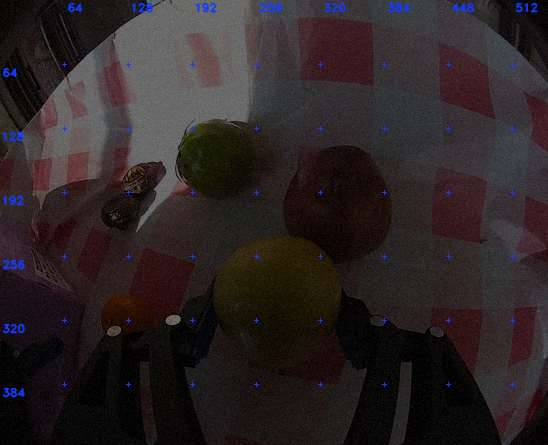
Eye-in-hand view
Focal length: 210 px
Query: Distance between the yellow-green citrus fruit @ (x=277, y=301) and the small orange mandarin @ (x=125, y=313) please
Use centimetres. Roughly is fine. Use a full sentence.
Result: The yellow-green citrus fruit @ (x=277, y=301) and the small orange mandarin @ (x=125, y=313) sit about 10 centimetres from each other.
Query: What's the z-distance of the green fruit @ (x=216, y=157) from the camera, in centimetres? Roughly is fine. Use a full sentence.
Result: The distance between the lens and the green fruit @ (x=216, y=157) is 12 centimetres.
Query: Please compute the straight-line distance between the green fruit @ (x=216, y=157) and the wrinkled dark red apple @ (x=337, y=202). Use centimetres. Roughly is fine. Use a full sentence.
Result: The actual distance between the green fruit @ (x=216, y=157) and the wrinkled dark red apple @ (x=337, y=202) is close to 8 centimetres.
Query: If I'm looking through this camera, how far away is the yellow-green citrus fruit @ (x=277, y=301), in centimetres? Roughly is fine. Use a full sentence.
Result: From the viewpoint of this photo, the yellow-green citrus fruit @ (x=277, y=301) is 7 centimetres away.
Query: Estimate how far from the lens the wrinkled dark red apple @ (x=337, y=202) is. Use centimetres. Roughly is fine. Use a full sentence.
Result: The depth at the wrinkled dark red apple @ (x=337, y=202) is 9 centimetres.
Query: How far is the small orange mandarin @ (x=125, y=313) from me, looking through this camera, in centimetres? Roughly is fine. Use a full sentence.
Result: The small orange mandarin @ (x=125, y=313) is at a depth of 10 centimetres.
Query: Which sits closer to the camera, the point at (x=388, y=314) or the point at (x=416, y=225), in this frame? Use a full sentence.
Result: Of the point at (x=416, y=225) and the point at (x=388, y=314), the one nearer the lens is the point at (x=388, y=314).
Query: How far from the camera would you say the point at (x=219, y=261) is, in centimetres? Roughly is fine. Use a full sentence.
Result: The point at (x=219, y=261) is at a depth of 14 centimetres.
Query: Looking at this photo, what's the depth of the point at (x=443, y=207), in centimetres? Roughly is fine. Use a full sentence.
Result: From the lens, the point at (x=443, y=207) is about 12 centimetres away.
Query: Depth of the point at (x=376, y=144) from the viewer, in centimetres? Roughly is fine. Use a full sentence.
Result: Along the camera's viewing axis, the point at (x=376, y=144) is 13 centimetres out.
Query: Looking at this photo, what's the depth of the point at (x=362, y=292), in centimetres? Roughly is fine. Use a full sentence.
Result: In camera coordinates, the point at (x=362, y=292) has a depth of 12 centimetres.
